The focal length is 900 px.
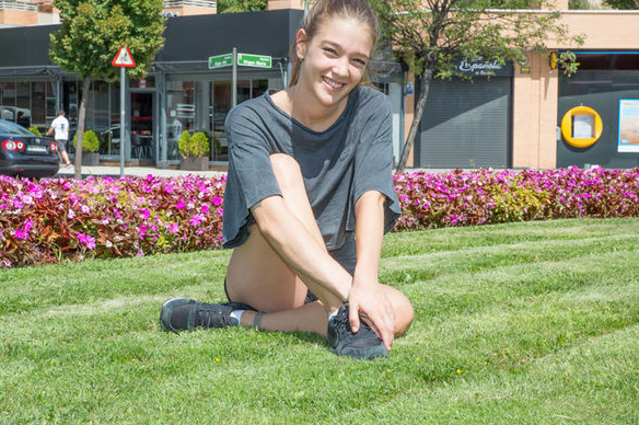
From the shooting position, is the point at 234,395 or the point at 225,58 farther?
the point at 225,58

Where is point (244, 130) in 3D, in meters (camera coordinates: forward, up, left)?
(3.74, 0.34, 0.31)

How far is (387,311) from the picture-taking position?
3474mm

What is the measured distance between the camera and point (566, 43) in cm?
2676

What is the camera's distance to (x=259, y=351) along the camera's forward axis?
3699mm

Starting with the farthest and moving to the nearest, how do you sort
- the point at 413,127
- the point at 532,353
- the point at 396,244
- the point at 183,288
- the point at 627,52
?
the point at 627,52
the point at 413,127
the point at 396,244
the point at 183,288
the point at 532,353

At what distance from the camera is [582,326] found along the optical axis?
4.29 meters

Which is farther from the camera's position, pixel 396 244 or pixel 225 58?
pixel 225 58

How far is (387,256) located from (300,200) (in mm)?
3880

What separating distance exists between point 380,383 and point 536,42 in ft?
72.8

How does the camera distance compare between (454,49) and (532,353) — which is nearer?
(532,353)

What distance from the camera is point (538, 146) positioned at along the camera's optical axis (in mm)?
27455

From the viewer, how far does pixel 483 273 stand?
6147mm

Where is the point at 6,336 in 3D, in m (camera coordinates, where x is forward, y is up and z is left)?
(4.24, -0.58, 1.47)

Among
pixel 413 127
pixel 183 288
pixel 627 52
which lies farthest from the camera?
pixel 627 52

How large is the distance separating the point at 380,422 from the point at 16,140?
17.6 metres

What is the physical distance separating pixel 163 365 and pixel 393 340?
3.07 feet

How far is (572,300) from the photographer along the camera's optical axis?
503 centimetres

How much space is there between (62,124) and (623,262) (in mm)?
21657

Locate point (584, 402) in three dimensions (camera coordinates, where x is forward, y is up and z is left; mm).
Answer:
(3021, -634, -886)

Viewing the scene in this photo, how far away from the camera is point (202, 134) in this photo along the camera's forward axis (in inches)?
1067

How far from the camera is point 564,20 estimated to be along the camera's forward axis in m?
27.3

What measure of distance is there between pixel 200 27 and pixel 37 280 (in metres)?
21.0
